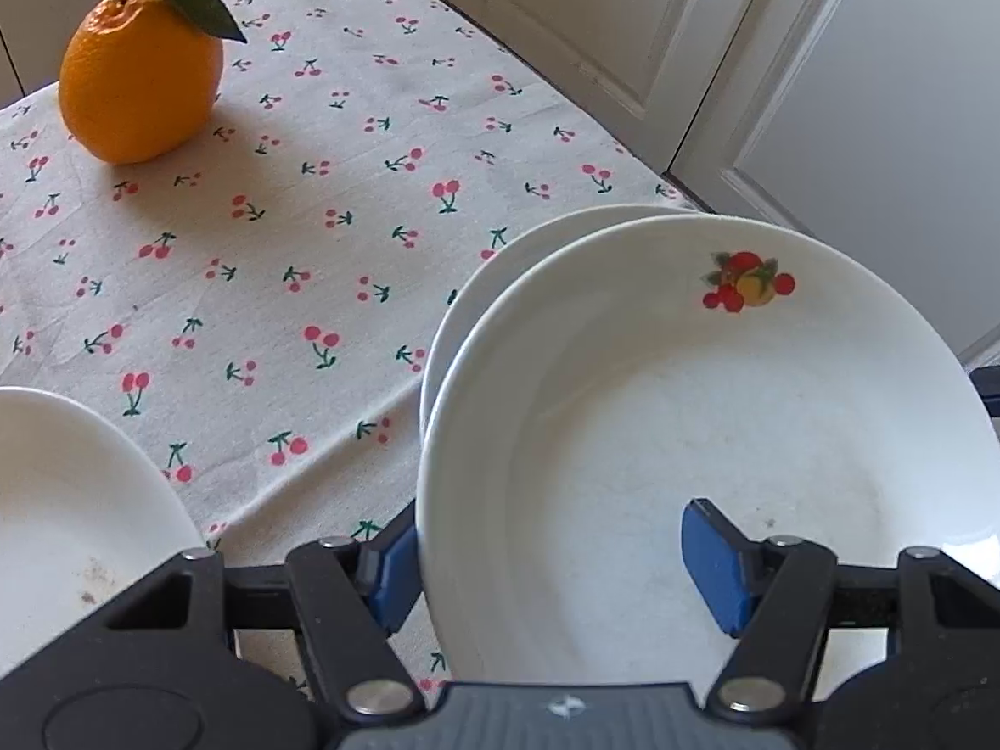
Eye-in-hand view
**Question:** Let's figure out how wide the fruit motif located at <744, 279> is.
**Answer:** 1.6 centimeters.

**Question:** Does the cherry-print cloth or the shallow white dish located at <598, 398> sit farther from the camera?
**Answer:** The cherry-print cloth.

